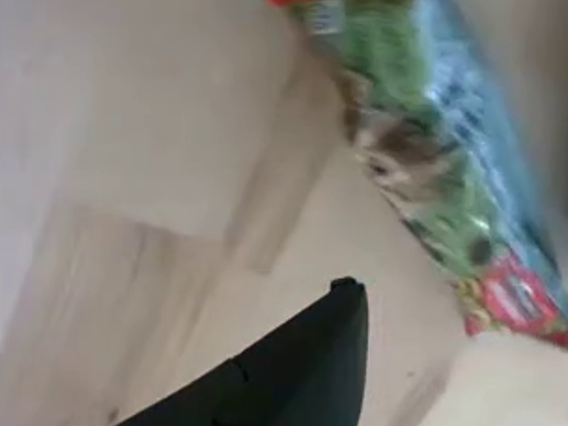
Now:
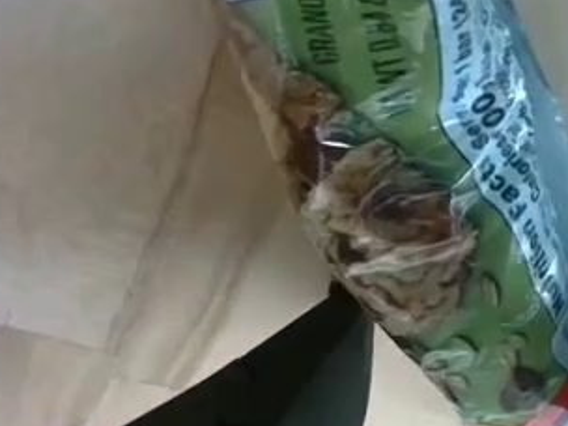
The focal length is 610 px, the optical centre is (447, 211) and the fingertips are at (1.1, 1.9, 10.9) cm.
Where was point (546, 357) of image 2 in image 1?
[495, 233]
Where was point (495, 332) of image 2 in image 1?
[463, 216]
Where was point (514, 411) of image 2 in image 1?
[477, 267]
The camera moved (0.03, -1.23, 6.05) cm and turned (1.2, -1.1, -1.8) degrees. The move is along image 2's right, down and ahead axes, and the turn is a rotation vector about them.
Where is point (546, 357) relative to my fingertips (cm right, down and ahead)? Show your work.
In image 1: (495, 233)
Lens distortion: small
Without the rotation = (495, 233) rotated by (-1.2, 1.1, 1.8) degrees = (506, 248)
Shift in y = 248 - 357 = -109 px
Pixels from centre = 248 - 211 = 37 px
Depth = (focal length · move down - pixels from centre · move ahead) / shift = (610 · (-1.23) - 37 · 6.05) / (-109) = (-750.3 - 223.85) / (-109) = -974.15 / (-109) = 8.9 cm
Right of the camera = (x - centre x) · depth / focal length = (546 - 447) · 8.9 / 610 = 1.4 cm
Down from the camera = (y - centre y) · depth / focal length = (357 - 211) · 8.9 / 610 = 2.1 cm
From the fingertips = (right, down, depth) - fingertips = (1.4, 2.1, 8.9) - (1.1, 1.9, 10.9) = (0.3, 0.2, -2.0) cm
Would closing now pinch that exact spot? yes
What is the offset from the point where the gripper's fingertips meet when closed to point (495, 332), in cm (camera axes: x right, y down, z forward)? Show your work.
In image 1: (463, 216)
Lens distortion: small
Without the rotation = (463, 216) rotated by (-1.2, 1.1, 1.8) degrees = (474, 229)
Shift in y = 229 - 332 = -103 px
Pixels from centre = 229 - 211 = 18 px
Depth = (focal length · move down - pixels from centre · move ahead) / shift = (610 · (-1.23) - 18 · 6.05) / (-103) = (-750.3 - 108.9) / (-103) = -859.2 / (-103) = 8.3 cm
Right of the camera = (x - centre x) · depth / focal length = (495 - 447) · 8.3 / 610 = 0.7 cm
Down from the camera = (y - centre y) · depth / focal length = (332 - 211) · 8.3 / 610 = 1.6 cm
From the fingertips = (right, down, depth) - fingertips = (0.7, 1.6, 8.3) - (1.1, 1.9, 10.9) = (-0.4, -0.3, -2.6) cm
Would closing now pinch that exact spot? maybe
